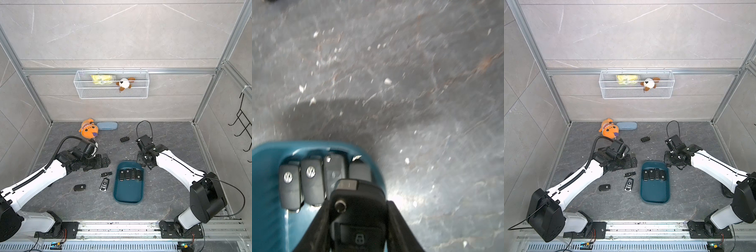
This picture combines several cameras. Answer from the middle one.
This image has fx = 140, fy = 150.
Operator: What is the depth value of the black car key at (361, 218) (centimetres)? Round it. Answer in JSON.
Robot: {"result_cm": 8}
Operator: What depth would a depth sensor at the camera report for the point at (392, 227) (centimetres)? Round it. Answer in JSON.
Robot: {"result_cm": 7}
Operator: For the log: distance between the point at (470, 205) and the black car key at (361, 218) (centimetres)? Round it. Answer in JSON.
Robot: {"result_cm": 19}
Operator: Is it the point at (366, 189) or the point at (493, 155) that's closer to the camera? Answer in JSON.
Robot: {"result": "point at (366, 189)"}
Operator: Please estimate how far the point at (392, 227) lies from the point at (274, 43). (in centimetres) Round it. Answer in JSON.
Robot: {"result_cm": 26}
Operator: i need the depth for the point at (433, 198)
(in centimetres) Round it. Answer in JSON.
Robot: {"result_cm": 20}
